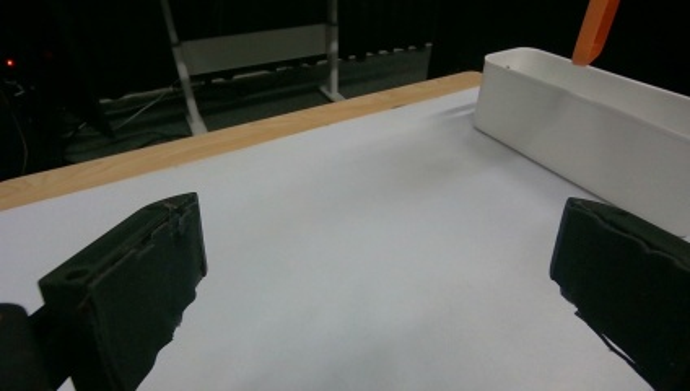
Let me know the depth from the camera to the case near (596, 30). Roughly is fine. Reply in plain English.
In this image, the depth of the case near (596, 30) is roughly 26 centimetres.

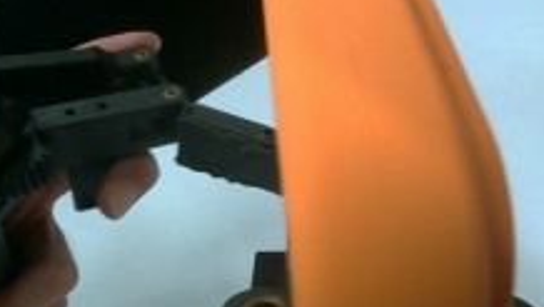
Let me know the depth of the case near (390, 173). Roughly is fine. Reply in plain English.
In this image, the depth of the case near (390, 173) is roughly 5 centimetres.

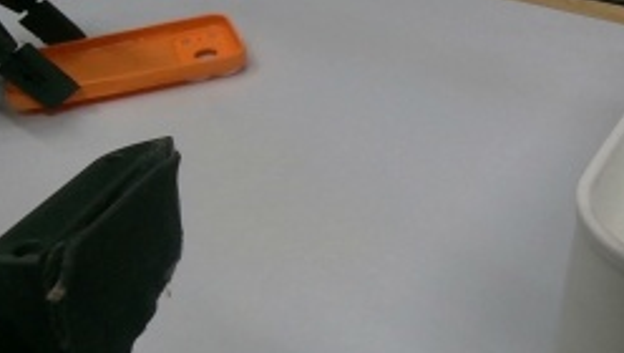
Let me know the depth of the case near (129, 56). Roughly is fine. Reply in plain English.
In this image, the depth of the case near (129, 56) is roughly 40 centimetres.

